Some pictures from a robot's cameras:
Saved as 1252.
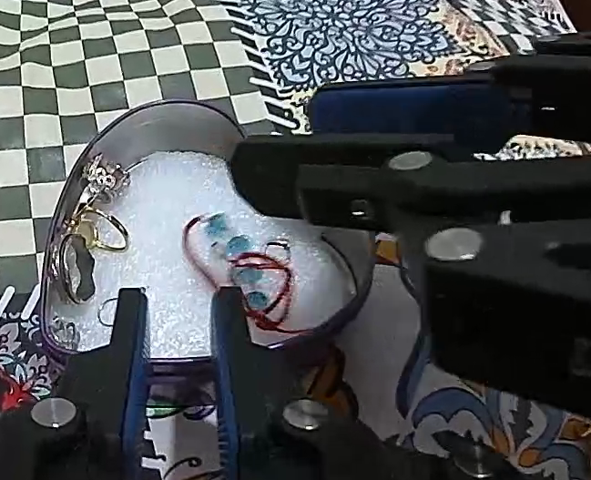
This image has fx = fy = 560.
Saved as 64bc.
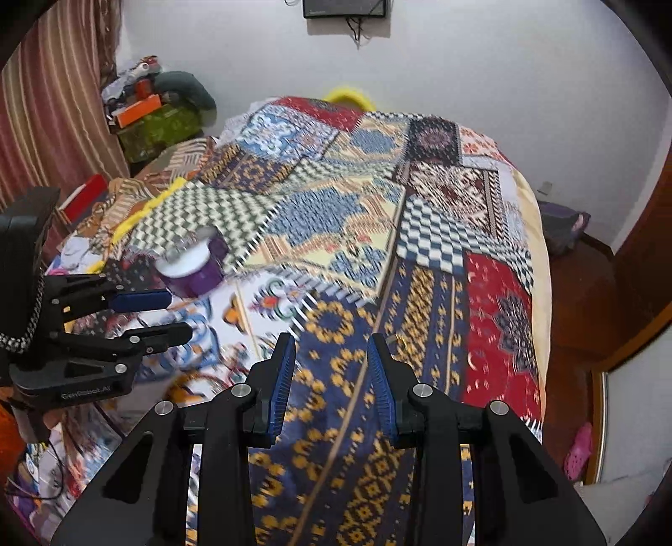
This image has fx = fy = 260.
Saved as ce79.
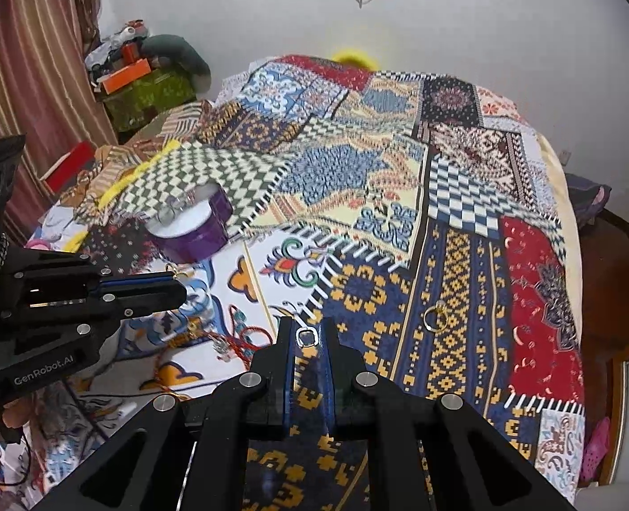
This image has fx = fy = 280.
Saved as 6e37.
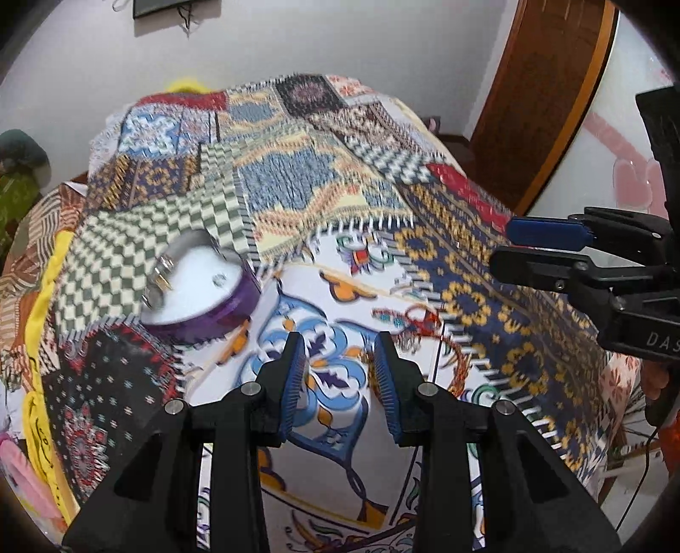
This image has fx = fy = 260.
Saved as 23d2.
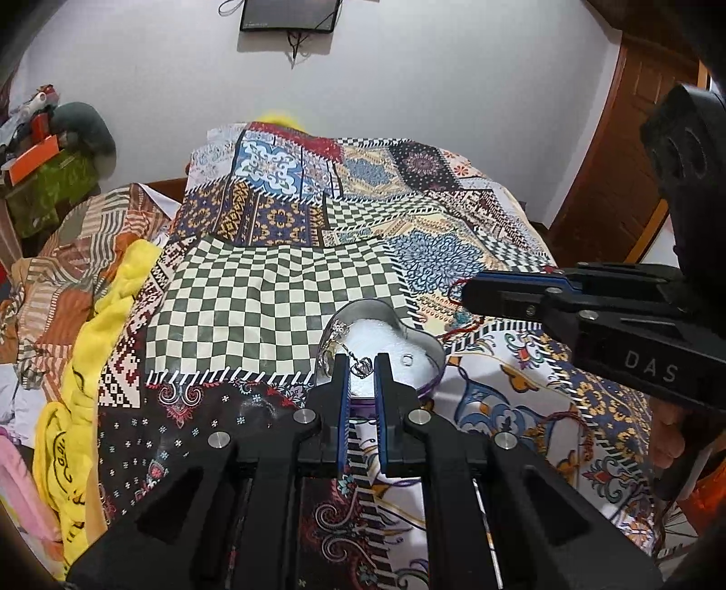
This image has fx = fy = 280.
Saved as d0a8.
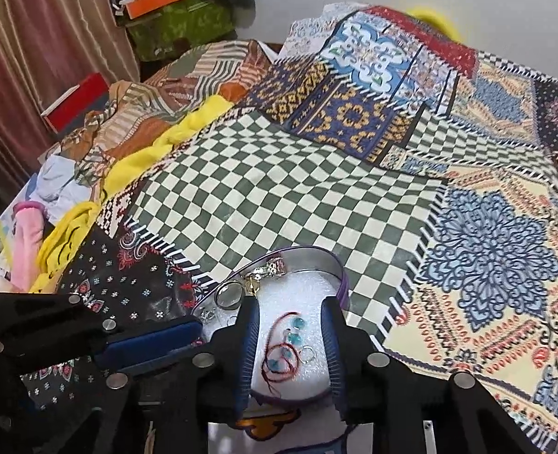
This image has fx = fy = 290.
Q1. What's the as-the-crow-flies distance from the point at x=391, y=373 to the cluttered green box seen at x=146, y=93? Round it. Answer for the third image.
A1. About 66 in, straight-line.

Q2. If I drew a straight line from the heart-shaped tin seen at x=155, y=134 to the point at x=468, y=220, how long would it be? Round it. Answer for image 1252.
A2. 5 in

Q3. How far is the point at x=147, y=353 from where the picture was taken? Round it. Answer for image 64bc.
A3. Approximately 5 in.

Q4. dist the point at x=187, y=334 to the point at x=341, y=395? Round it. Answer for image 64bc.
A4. Around 5 in.

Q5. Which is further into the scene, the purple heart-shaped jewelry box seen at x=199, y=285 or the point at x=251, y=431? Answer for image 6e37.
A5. The purple heart-shaped jewelry box seen at x=199, y=285 is the more distant one.

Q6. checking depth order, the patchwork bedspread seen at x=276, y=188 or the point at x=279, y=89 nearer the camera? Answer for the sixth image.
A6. The patchwork bedspread seen at x=276, y=188.

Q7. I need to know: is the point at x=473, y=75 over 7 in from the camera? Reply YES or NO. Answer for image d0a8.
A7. YES

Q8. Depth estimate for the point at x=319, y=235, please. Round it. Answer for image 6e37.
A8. The depth is 8 in.

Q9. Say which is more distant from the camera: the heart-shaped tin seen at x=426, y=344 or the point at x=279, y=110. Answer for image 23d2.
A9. It's the point at x=279, y=110.

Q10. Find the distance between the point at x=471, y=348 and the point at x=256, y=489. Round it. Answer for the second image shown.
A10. Just about 8 in.

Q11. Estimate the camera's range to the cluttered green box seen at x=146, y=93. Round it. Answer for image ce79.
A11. Looks like 44 in.

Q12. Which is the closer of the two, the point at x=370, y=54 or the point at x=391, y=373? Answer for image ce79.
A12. The point at x=391, y=373.

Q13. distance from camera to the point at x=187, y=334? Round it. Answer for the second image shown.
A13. 7 in from the camera.

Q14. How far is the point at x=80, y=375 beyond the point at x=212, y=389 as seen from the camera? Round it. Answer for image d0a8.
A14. That's about 4 in.

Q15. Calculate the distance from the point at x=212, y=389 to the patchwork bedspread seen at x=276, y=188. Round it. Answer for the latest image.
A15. Around 8 in, point to point.

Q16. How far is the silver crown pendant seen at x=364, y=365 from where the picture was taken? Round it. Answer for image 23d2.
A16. Roughly 8 in from the viewpoint.

